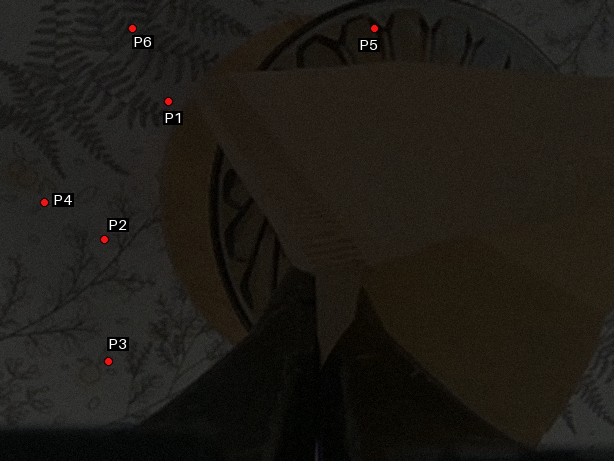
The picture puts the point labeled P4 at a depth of 38.1 cm.
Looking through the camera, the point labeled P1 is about 39.2 cm away.
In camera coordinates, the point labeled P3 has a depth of 39.3 cm.
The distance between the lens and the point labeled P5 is 21.7 cm.
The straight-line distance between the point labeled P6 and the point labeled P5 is 20.0 cm.
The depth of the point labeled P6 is 38.6 cm.
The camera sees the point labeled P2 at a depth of 38.9 cm.
